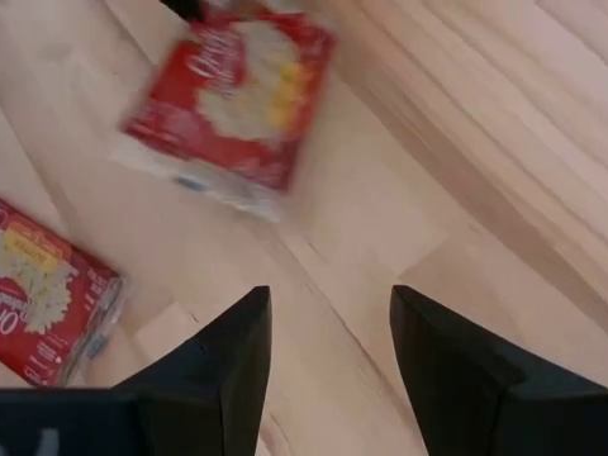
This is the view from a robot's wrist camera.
Question: How distant is the red popcorn bag at pixel (25, 293) from the gripper fingertips? Answer in cm.
Answer: about 30.3 cm

